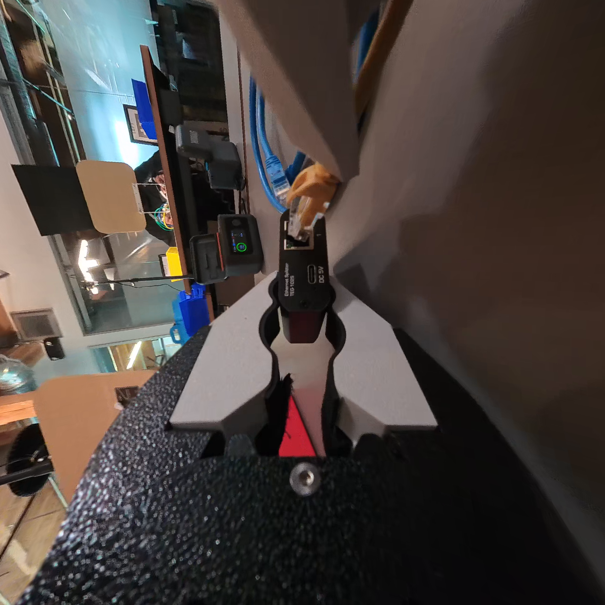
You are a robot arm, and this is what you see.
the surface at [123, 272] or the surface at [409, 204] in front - The surface at [409, 204]
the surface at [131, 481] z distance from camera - 5 centimetres
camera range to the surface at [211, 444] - 6 centimetres
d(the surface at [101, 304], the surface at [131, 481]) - 439 centimetres
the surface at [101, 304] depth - 349 centimetres
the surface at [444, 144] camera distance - 8 centimetres
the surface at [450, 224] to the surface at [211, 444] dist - 9 centimetres
